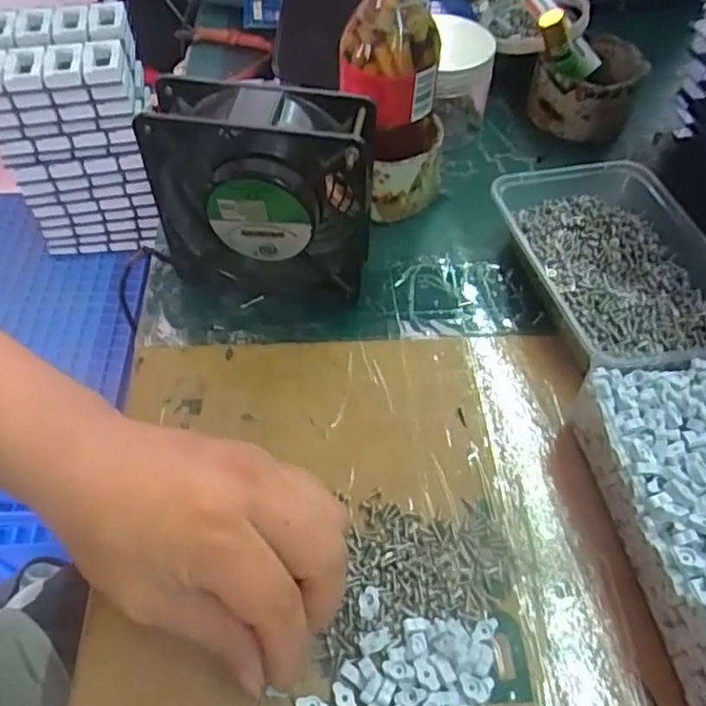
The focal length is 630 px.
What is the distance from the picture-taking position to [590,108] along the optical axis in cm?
48.1

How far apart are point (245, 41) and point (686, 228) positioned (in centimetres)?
40.7

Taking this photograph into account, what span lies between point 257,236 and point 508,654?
9.91 inches

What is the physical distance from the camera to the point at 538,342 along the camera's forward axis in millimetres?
384

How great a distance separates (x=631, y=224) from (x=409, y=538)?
25.9cm

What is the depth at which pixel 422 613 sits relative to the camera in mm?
277

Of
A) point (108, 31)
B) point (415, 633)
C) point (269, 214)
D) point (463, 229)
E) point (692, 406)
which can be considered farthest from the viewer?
point (108, 31)

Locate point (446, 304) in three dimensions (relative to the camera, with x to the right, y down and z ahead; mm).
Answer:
(60, -30, 401)

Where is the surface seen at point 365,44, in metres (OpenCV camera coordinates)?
(0.007, -0.180, 0.369)

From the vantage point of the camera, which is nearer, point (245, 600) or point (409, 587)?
point (245, 600)

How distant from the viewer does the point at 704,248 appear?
1.287 ft

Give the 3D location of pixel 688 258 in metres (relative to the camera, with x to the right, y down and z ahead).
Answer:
(0.208, -0.059, 0.393)

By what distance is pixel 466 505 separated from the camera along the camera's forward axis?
0.312m

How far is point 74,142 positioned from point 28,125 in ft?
0.159

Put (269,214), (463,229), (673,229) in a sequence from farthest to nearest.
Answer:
(463,229) > (673,229) > (269,214)

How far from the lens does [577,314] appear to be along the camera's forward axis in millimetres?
352

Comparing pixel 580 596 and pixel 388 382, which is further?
pixel 388 382

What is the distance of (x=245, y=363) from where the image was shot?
368 mm

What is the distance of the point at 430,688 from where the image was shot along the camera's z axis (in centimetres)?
25.6

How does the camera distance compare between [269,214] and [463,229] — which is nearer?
[269,214]

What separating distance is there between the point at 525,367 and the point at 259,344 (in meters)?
0.159

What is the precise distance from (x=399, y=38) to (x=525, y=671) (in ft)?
1.108

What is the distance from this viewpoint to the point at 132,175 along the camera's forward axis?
767mm
